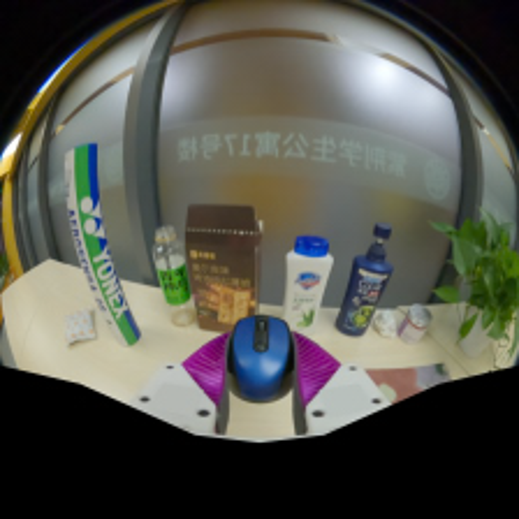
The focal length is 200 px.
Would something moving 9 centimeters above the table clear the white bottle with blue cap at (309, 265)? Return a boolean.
False
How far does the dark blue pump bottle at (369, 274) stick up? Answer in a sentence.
Its top is 23.3 centimeters up.
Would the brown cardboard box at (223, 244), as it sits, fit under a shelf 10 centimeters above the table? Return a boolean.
False
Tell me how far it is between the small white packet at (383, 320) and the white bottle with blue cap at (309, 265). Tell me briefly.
Estimated: 24.4 centimeters.
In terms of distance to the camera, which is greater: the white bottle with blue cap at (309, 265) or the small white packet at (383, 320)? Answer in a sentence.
The small white packet is further.
